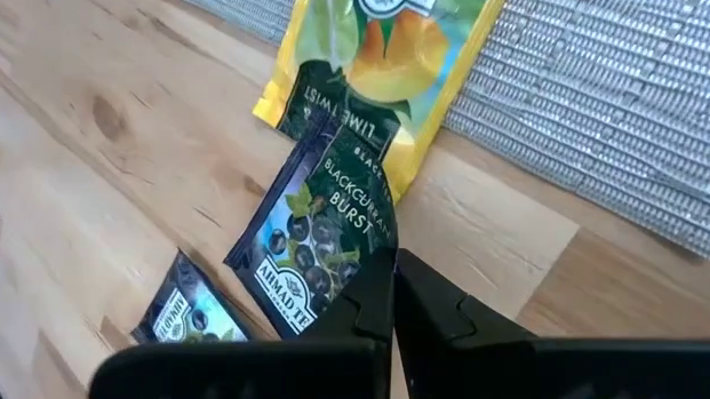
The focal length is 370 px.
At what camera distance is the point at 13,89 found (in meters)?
0.237

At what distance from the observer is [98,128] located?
193 millimetres

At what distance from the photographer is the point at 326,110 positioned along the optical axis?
0.122 meters

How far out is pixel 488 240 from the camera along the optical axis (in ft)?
0.334

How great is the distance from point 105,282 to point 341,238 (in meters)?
0.157

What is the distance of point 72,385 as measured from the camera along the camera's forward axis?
0.228 meters

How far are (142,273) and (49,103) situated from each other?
0.404ft

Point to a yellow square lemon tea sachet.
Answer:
[377, 49]

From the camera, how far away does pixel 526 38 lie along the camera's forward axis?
9.3 centimetres

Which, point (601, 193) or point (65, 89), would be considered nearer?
point (601, 193)

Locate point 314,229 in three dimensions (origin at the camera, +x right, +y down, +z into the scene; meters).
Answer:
(-0.014, 0.010, 0.127)

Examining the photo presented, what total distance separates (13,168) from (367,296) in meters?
0.291

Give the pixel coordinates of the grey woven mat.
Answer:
(583, 96)

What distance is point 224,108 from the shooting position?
0.147 meters

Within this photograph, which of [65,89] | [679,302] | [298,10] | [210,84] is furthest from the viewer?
[65,89]

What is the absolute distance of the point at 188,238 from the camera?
16.4cm

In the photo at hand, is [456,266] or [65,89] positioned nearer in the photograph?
[456,266]

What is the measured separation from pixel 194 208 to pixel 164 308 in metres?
0.051

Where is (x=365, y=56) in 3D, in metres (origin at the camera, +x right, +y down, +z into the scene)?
(0.003, -0.044, 0.113)
